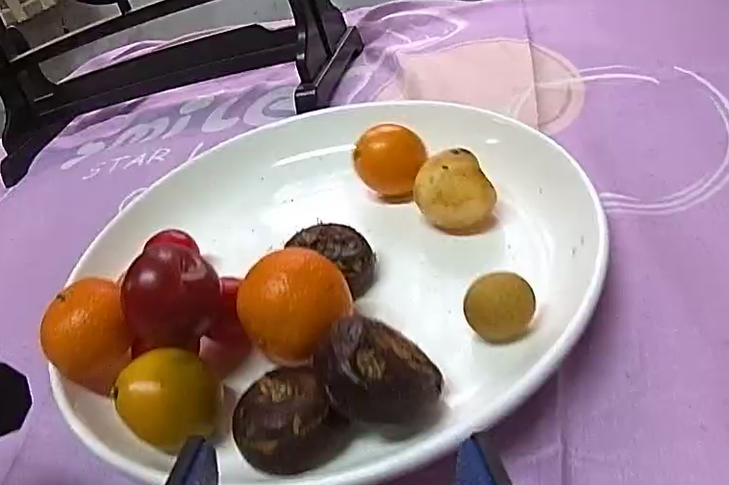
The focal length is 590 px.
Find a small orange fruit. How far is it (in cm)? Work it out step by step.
Pixel: (292, 294)
Opposite edges: (253, 342), (328, 259)
Size in the image = sqrt((328 - 253)**2 + (342 - 259)**2) = 112 px
Physical size ~ 4.2 cm
Depth = focal length * physical size / size in the image = 590 * 4.2 / 112 = 22.1 cm
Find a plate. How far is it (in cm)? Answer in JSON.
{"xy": [282, 177], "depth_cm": 34.7}
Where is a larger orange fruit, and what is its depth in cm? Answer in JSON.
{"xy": [85, 337], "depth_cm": 22.2}
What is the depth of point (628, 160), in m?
0.276
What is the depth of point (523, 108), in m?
0.332
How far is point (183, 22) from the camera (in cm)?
111.2
